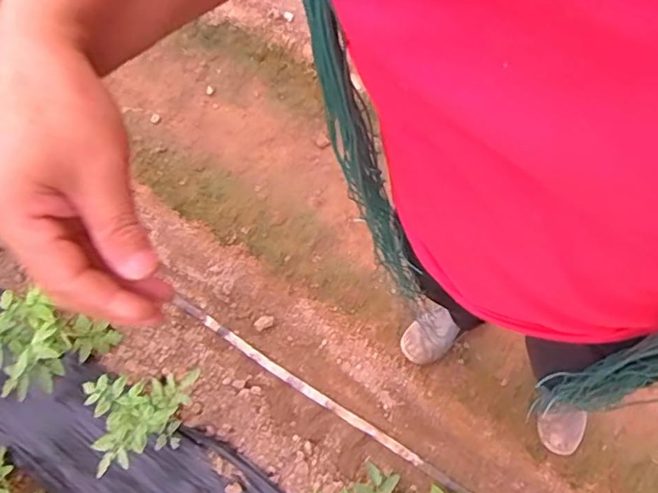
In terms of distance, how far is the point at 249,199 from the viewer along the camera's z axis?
145.5 cm

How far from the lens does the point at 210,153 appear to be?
5.020 ft

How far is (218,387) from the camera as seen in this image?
1.270 meters

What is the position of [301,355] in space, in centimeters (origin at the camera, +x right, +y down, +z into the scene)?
(-5.7, 24.2, 122.8)

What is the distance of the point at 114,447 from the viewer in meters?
1.090

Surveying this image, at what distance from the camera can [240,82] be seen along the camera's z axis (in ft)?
5.164

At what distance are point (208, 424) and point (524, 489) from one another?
0.695 m

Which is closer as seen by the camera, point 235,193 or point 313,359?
point 313,359

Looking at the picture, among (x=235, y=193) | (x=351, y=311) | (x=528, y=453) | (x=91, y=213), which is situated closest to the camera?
(x=91, y=213)

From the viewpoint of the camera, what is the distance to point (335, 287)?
1342mm

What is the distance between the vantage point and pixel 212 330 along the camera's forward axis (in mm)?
1260

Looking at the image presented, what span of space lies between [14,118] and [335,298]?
1.064m

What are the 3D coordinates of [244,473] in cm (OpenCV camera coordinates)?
(-18.1, 49.4, 121.4)

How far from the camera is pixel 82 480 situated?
126.9cm

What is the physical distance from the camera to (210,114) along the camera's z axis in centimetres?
158.7

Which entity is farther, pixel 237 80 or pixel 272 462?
pixel 237 80

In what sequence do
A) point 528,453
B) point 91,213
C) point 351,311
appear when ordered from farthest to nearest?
point 351,311
point 528,453
point 91,213

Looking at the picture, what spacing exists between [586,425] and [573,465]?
10.1 centimetres

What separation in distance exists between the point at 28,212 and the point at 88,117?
0.177 ft

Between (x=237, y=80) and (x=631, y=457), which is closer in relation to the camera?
(x=631, y=457)

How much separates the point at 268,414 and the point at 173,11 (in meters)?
1.025

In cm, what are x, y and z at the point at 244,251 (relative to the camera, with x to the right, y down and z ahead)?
(-20.1, 1.3, 137.1)

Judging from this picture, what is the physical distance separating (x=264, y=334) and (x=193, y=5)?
95.3cm
